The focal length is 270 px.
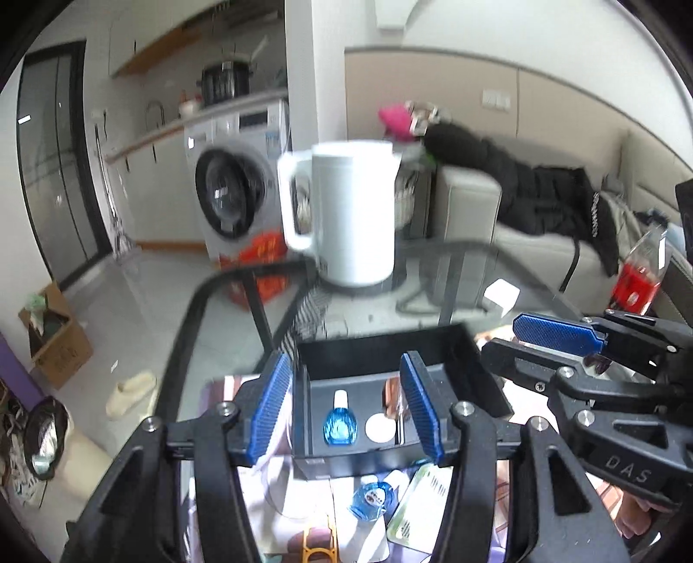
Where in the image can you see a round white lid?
[380,428]

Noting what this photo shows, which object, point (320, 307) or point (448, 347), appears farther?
point (320, 307)

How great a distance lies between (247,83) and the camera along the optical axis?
1.06 m

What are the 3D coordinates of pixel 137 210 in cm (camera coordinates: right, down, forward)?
(-165.5, -61.7, 157.4)

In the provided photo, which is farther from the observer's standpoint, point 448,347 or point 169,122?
point 169,122

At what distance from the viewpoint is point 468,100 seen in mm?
1129

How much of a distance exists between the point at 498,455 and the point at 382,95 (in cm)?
168.2

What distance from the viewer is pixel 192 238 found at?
1.58m

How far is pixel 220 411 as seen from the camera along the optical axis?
7.3 centimetres

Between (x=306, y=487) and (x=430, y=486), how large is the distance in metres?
0.11

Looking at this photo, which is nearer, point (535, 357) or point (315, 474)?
point (535, 357)

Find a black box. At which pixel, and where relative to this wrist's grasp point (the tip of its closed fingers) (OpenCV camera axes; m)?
[485, 381], offset (0.133, 0.054, 0.085)

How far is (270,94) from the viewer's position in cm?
92.5

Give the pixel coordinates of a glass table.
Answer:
[511, 277]

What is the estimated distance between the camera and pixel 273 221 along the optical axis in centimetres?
122.3

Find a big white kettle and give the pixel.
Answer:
(353, 212)

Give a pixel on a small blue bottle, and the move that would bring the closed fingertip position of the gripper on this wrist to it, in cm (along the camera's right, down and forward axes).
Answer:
[341, 427], offset (-0.3, 9.9, 10.1)

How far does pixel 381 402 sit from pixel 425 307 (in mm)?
185

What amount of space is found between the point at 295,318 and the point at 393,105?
4.782 feet

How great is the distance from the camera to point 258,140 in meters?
1.01

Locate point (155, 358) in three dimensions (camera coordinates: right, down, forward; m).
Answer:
(-0.788, 0.292, 0.873)

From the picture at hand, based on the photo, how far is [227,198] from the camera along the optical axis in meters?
1.21
